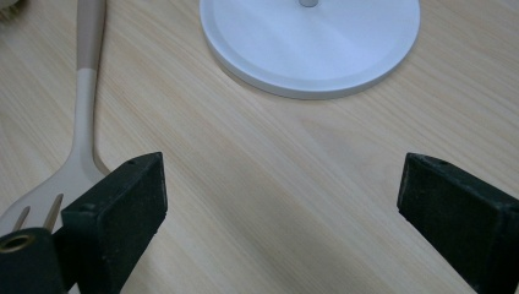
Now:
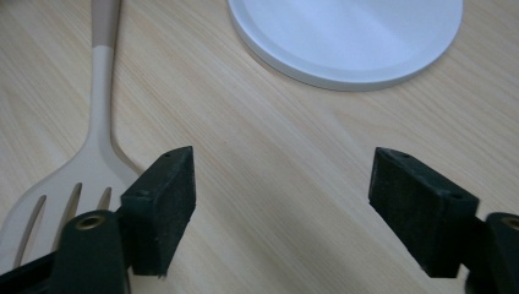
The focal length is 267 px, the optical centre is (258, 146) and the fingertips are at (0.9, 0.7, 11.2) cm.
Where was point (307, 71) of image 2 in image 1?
[275, 83]
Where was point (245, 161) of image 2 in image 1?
[216, 168]
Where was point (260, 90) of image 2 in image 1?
[231, 102]
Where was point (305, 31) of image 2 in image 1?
[272, 45]
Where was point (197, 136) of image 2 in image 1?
[172, 147]
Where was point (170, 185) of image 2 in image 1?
[124, 197]
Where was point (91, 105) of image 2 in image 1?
[75, 123]
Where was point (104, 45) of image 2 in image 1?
[88, 68]
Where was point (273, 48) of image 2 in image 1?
[242, 63]
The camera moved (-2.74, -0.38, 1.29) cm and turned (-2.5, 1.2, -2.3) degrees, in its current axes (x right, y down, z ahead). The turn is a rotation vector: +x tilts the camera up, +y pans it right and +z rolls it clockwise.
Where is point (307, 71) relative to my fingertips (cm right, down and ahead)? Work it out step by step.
Match in image 1: (275, 83)
Lens distortion: small
Without the rotation = (275, 83) rotated by (2.5, -1.2, 2.3) degrees = (272, 71)
Parallax in x = 272 − 307 = -35 px
Pixels from centre = 272 − 258 = 14 px
Depth = (focal length × move right − pixels from centre × move ahead) / parallax = (267 × (-2.74) − 14 × 1.29) / (-35) = (-731.58 − 18.06) / (-35) = -749.64 / (-35) = 21.4 cm
Right of the camera = (x − centre x) × depth / focal length = (307 − 258) × 21.4 / 267 = 3.9 cm
Down from the camera = (y − centre y) × depth / focal length = (71 − 146) × 21.4 / 267 = -6.0 cm
Offset = (right, down, depth) − fingertips = (3.9, -6.0, 21.4) − (0.9, 0.7, 11.2) = (3.0, -6.7, 10.2) cm
Would closing now pinch that exact spot? no
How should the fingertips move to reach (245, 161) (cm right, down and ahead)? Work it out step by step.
Match in image 1: (216, 168)
Lens distortion: small
Without the rotation = (216, 168) rotated by (2.5, -1.2, 2.3) degrees = (210, 155)
Parallax in x = 210 − 245 = -35 px
Pixels from centre = 210 − 258 = -48 px
Depth = (focal length × move right − pixels from centre × move ahead) / parallax = (267 × (-2.74) − (-48) × 1.29) / (-35) = (-731.58 − (-61.92)) / (-35) = -669.66 / (-35) = 19.1 cm
Right of the camera = (x − centre x) × depth / focal length = (245 − 258) × 19.1 / 267 = -0.9 cm
Down from the camera = (y − centre y) × depth / focal length = (161 − 146) × 19.1 / 267 = 1.1 cm
Offset = (right, down, depth) − fingertips = (-0.9, 1.1, 19.1) − (0.9, 0.7, 11.2) = (-1.8, 0.4, 7.9) cm
Would closing now pinch that exact spot? no
